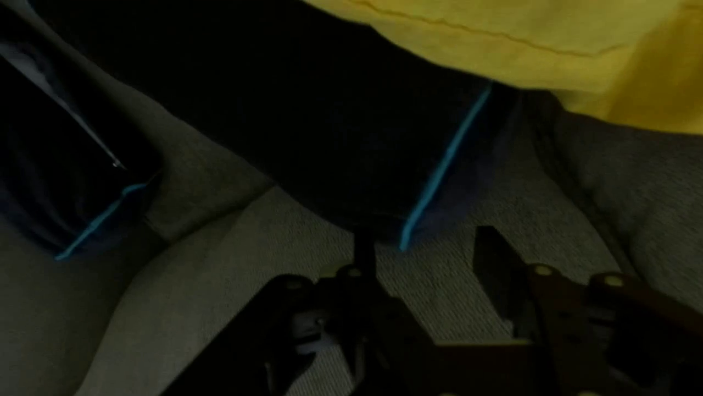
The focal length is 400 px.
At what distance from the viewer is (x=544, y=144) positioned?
336mm

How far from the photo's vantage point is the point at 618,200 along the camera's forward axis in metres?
0.285

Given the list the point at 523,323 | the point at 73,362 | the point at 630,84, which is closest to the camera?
the point at 523,323

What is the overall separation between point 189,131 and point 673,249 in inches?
19.39

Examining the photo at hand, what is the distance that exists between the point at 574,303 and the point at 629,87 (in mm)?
146

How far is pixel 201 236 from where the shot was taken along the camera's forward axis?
509mm

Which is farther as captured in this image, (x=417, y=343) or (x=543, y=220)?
(x=543, y=220)

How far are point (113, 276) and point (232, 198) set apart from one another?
0.197m

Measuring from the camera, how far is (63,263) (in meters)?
0.512

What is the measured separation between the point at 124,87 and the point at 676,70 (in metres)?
0.514

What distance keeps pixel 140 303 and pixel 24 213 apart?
0.507 ft

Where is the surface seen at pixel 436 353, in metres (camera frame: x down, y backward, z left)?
(0.031, -0.082, -0.017)

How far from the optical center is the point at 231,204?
1.811ft

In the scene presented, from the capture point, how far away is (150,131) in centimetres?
50.6

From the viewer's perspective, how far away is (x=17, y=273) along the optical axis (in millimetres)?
475

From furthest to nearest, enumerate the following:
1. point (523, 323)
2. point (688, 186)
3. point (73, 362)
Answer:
1. point (73, 362)
2. point (688, 186)
3. point (523, 323)

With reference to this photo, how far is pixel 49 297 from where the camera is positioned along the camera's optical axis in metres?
0.493

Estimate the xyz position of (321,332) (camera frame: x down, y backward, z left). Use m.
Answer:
(0.039, -0.117, 0.010)

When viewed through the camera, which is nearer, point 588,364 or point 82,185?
point 588,364

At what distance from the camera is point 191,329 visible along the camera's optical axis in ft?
1.258

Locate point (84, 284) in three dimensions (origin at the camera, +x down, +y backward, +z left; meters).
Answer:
(0.109, -0.523, 0.350)

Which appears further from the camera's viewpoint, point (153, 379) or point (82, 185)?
point (82, 185)

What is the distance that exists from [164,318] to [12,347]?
0.199 meters
